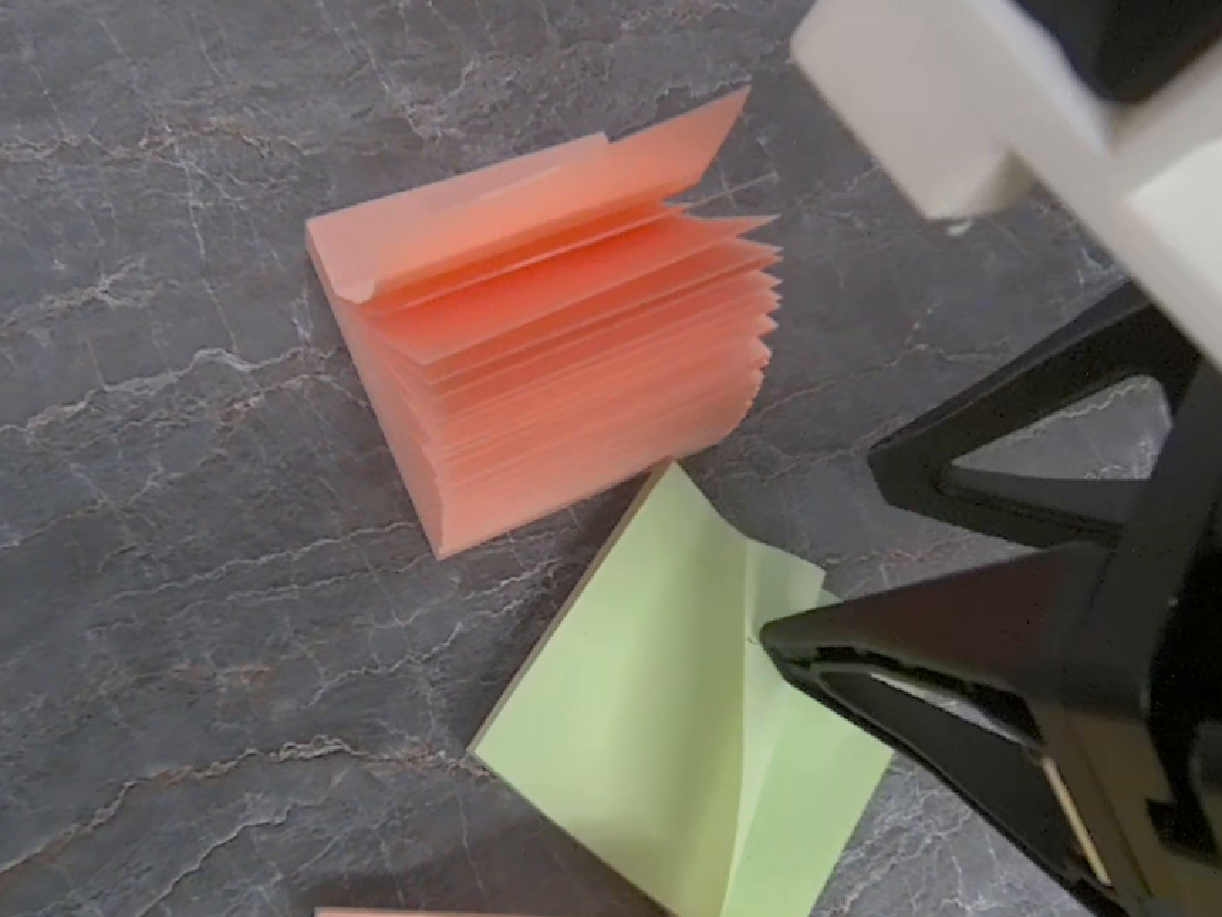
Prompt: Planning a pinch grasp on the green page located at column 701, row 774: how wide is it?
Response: From the image, the width of the green page located at column 701, row 774 is estimated at 0.081 m.

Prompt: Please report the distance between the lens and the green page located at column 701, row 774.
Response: From the lens, the green page located at column 701, row 774 is about 0.212 m away.

